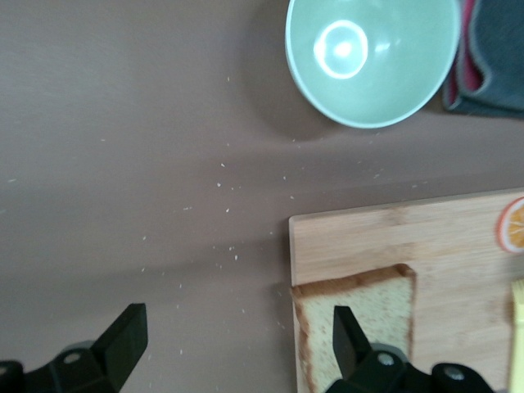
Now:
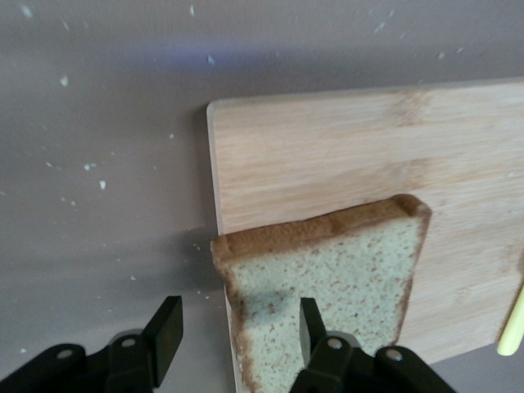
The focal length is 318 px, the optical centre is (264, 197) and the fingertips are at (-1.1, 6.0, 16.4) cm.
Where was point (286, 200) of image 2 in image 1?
[330, 266]
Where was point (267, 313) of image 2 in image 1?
[321, 333]
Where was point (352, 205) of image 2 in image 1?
[369, 269]
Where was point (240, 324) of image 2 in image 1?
[305, 338]
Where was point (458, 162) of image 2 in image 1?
[434, 244]
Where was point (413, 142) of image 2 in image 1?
[402, 234]
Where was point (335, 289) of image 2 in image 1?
[361, 320]
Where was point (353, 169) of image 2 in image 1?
[367, 249]
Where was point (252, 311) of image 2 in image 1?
[313, 330]
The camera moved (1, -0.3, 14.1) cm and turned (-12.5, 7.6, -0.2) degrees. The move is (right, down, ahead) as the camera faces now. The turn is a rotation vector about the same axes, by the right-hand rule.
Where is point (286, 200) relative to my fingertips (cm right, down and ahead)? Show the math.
Same point in image 1: (330, 266)
Lens distortion: small
Without the rotation = (330, 266) rotated by (12.5, -7.6, 0.2) degrees = (286, 195)
Shift in y = 195 - 200 = -5 px, too small to triangulate
Estimated depth ≈ 15.7 cm
Right of the camera = (x - centre x) × depth / focal length = (286 - 264) × 15.7 / 318 = 1.1 cm
Down from the camera = (y - centre y) × depth / focal length = (200 - 197) × 15.7 / 318 = 0.1 cm
From the fingertips = (right, down, depth) - fingertips = (1.1, 0.1, 15.7) - (-1.1, 6.0, 16.4) = (2.2, -5.9, -0.7) cm
If I closed now, would that point be between the fingertips? no
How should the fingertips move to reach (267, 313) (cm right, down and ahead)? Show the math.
Same point in image 1: (321, 333)
Lens distortion: small
Without the rotation = (321, 333) rotated by (12.5, -7.6, 0.2) degrees = (276, 256)
Shift in y = 256 - 313 = -57 px
Pixels from centre = 256 - 197 = 59 px
Depth = (focal length × move down - pixels from centre × move ahead) / shift = (318 × (-0.3) - 59 × 14.1) / (-57) = (-95.4 - 831.9) / (-57) = -927.3 / (-57) = 16.3 cm
Right of the camera = (x - centre x) × depth / focal length = (267 - 264) × 16.3 / 318 = 0.2 cm
Down from the camera = (y - centre y) × depth / focal length = (313 - 197) × 16.3 / 318 = 5.9 cm
From the fingertips = (right, down, depth) - fingertips = (0.2, 5.9, 16.3) - (-1.1, 6.0, 16.4) = (1.3, -0.1, -0.1) cm
If I closed now, would that point be between the fingertips? yes
